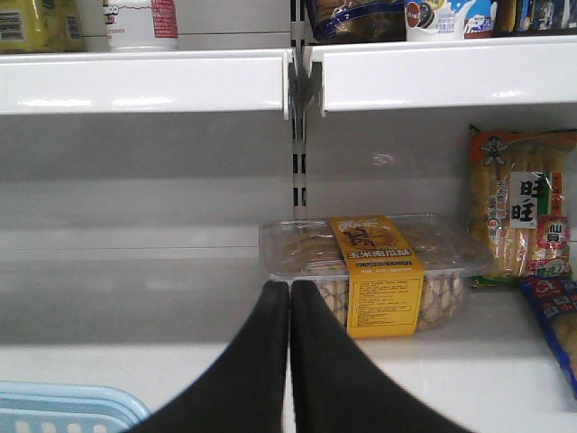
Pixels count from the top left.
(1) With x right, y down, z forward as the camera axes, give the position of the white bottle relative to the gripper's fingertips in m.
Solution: (-0.106, -0.161, 0.198)
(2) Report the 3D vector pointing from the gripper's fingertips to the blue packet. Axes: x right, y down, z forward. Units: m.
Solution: (0.272, 0.087, 0.334)
